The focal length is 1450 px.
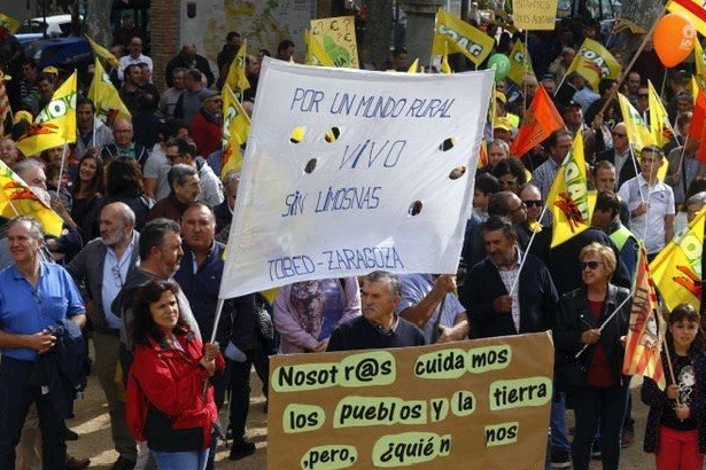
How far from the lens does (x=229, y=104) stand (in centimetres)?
1244

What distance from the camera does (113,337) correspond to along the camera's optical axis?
333 inches

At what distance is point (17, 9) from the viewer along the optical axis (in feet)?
106

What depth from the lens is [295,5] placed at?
2365 centimetres

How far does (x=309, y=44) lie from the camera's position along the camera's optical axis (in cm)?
1449

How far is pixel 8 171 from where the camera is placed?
26.9 feet

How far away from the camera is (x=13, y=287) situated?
7.54 m

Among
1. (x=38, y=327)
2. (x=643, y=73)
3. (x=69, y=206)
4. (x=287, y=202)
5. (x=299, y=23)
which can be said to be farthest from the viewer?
(x=299, y=23)

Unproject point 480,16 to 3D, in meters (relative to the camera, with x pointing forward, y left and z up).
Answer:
(30.18, -2.64, 4.54)

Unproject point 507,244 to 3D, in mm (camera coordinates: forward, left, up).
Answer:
(8289, -883, -56)

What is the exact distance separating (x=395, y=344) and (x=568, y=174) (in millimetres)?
2470

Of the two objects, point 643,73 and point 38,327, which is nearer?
point 38,327

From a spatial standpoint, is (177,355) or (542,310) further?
(542,310)

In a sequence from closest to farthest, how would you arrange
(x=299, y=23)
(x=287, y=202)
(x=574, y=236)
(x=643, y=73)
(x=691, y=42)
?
(x=287, y=202) → (x=574, y=236) → (x=691, y=42) → (x=643, y=73) → (x=299, y=23)

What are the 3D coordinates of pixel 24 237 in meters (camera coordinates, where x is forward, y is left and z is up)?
(7.47, 1.69, -0.01)

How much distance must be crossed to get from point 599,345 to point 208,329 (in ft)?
7.16

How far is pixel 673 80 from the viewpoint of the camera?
1795 centimetres

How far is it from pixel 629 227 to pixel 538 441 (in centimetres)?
520

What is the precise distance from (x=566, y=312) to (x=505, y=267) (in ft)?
1.44

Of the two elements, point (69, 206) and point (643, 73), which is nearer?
point (69, 206)

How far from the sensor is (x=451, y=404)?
649 cm

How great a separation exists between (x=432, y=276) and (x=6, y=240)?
255 centimetres

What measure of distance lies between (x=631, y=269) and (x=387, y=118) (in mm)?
3532
